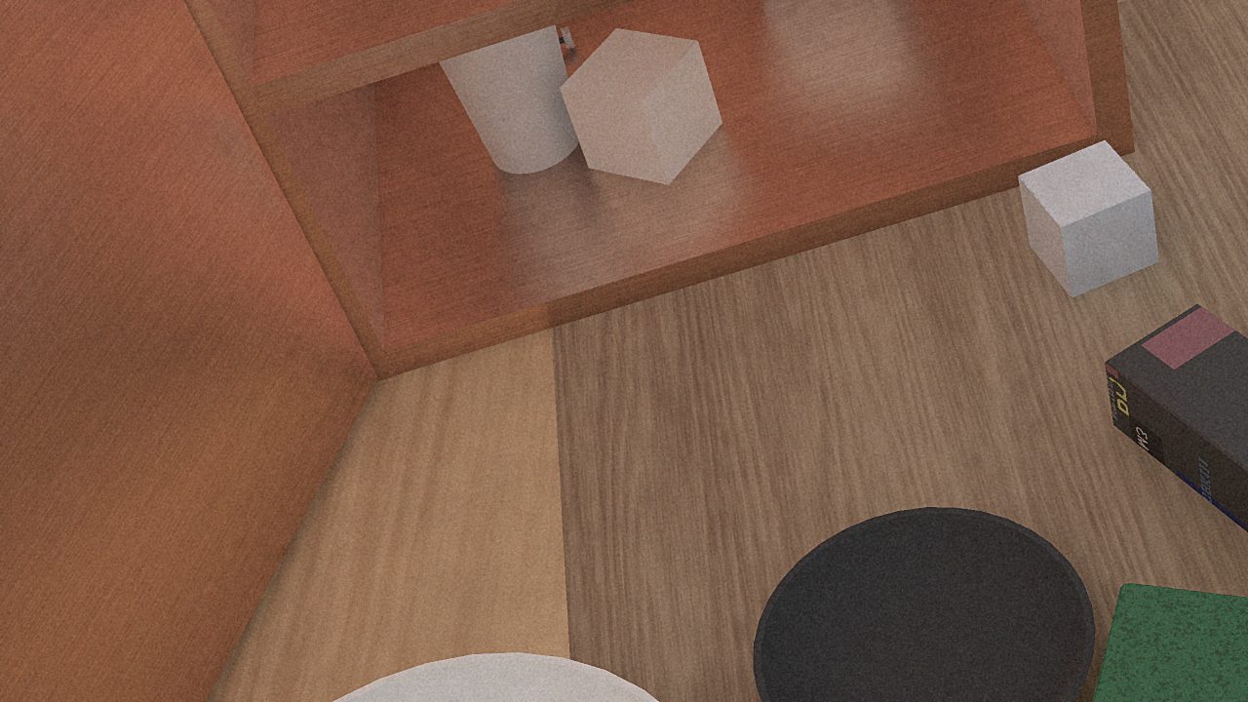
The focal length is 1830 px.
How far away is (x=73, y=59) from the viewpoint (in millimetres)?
666

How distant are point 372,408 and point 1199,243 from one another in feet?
1.237

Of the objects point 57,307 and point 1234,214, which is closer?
point 57,307

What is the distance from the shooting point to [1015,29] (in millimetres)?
900

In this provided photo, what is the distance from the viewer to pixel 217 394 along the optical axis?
0.749 meters

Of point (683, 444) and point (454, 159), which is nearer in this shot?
point (683, 444)

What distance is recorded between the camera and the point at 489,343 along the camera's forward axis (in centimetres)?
86.0

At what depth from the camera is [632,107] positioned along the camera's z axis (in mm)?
861

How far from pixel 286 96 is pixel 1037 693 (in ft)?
1.257

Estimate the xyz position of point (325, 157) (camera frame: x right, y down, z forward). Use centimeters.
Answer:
(-13.9, -9.0, 85.2)

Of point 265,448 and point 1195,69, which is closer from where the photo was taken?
point 265,448

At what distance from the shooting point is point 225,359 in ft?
2.471

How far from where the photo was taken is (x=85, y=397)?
674mm

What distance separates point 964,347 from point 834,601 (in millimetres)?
149

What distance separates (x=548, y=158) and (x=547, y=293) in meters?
0.099

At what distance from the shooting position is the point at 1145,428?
2.283 ft

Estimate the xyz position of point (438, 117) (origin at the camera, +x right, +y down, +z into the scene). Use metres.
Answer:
(-0.100, -0.126, 0.988)
